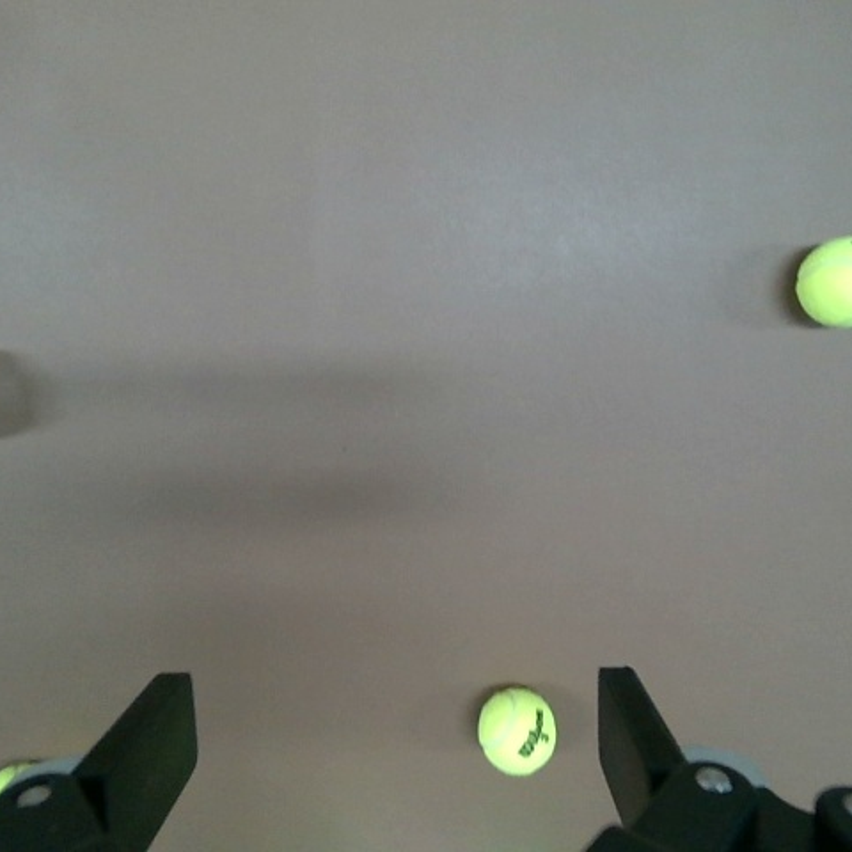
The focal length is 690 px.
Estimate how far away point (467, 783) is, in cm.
65.7
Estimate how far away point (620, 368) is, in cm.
57.0
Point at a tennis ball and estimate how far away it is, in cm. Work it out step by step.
Location: (847, 279)
Opposite edges: (847, 236), (847, 327)
Apparent size = 327 - 236 = 91 px
Physical size ≈ 6.7 cm
Distance = focal length * physical size / apparent size = 690 * 6.7 / 91 = 50.8 cm
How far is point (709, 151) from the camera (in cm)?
53.2
